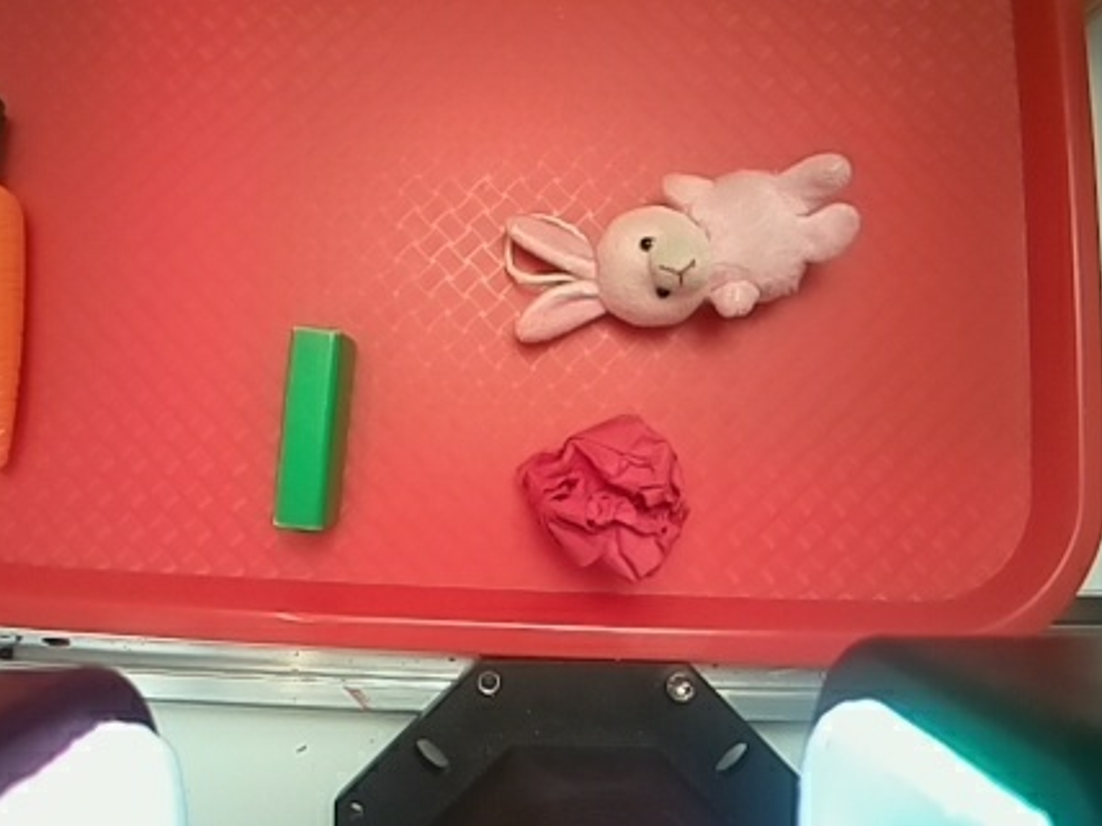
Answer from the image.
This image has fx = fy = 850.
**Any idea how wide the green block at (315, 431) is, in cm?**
~2.0 centimetres

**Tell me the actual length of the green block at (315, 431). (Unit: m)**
~0.063 metres

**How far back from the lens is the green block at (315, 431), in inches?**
~10.5 inches

